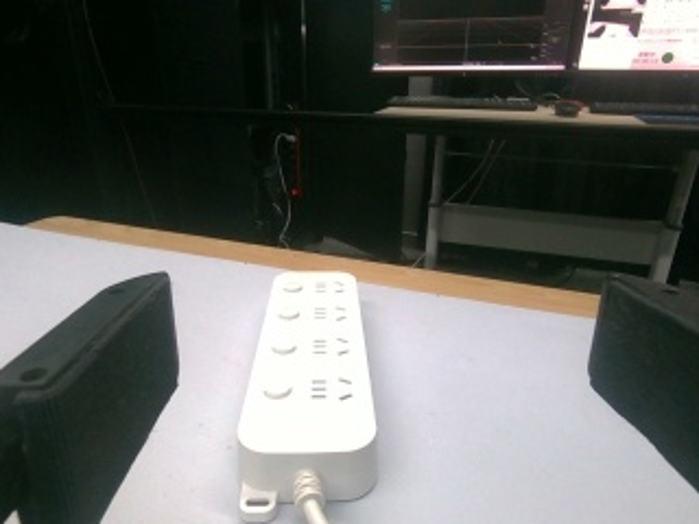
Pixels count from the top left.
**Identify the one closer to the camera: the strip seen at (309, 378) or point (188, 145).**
the strip seen at (309, 378)

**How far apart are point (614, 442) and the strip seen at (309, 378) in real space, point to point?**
0.175 meters

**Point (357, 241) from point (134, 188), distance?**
1.110 meters

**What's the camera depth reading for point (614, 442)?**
0.270 meters

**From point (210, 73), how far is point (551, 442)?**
1.636 meters

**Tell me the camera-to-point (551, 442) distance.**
0.268 meters

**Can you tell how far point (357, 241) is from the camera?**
2.390 meters

